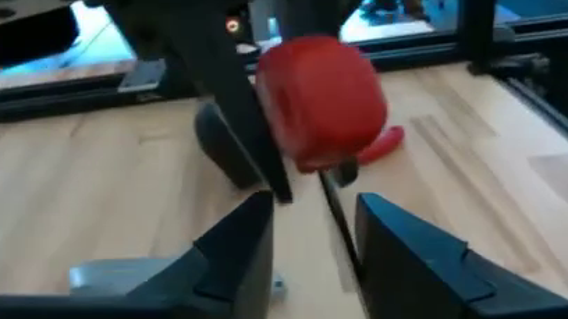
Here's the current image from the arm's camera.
Point (192, 234) nearer to the lens than point (24, 181)? (Y/N) Y
Give me the range from the camera to point (436, 265). Use centimetres. about 7.0 centimeters
which is nearer, point (14, 257) or point (256, 296) point (256, 296)
Say which is more distant from the camera: point (290, 119) or point (483, 247). point (483, 247)
Find the distance between point (256, 296) and point (24, 181). Use centimetres. about 44.4 centimeters
Length of the straight line joining point (436, 265) and point (14, 257) (centimetres)? about 37.3 centimeters
What's the distance between point (192, 234) and point (483, 247) (centimetres)? about 21.2 centimeters
